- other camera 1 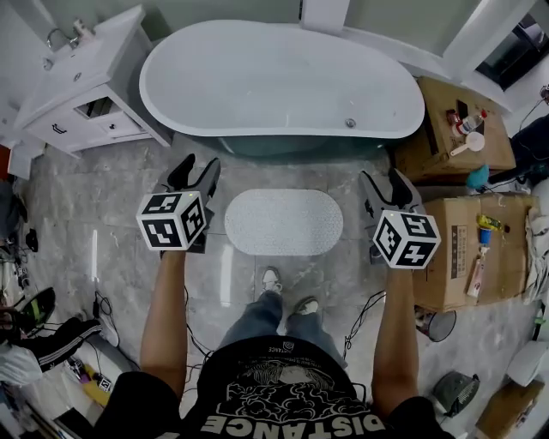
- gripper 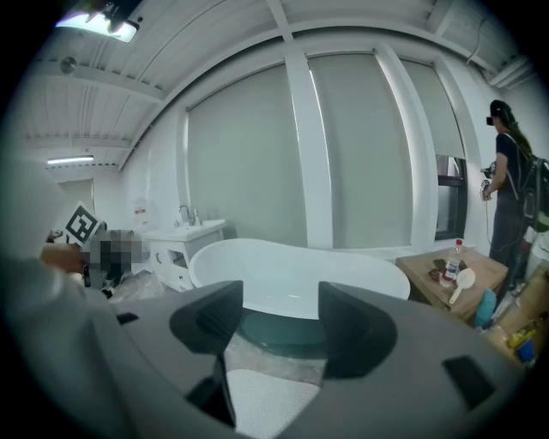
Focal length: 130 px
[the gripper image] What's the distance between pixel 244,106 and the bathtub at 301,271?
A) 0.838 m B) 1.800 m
B
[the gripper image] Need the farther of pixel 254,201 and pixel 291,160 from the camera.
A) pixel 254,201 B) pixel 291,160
A
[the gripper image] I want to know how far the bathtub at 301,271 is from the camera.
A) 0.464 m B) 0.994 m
B
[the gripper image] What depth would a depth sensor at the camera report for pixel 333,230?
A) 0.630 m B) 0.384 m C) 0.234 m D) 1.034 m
D
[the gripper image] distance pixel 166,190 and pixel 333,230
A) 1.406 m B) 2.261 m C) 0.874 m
B
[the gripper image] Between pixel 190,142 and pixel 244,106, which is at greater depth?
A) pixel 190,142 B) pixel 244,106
A
